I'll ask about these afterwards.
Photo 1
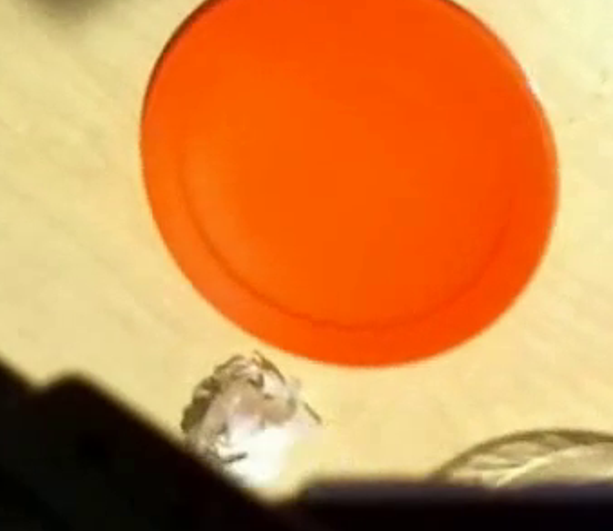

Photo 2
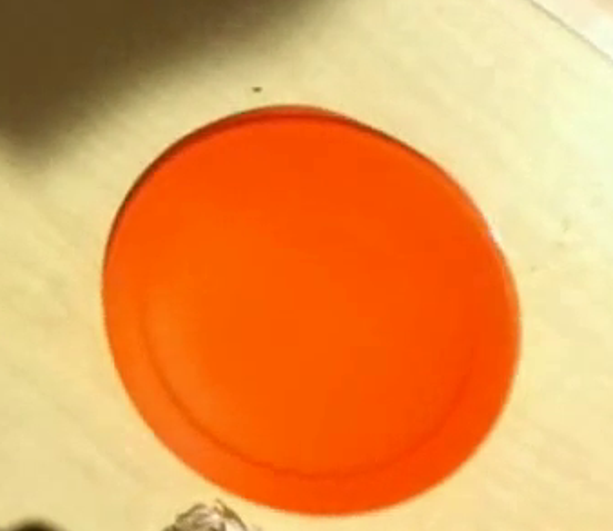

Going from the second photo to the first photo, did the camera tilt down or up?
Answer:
down
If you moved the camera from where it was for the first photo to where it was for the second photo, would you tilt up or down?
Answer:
up
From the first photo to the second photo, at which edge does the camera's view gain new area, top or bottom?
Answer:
top
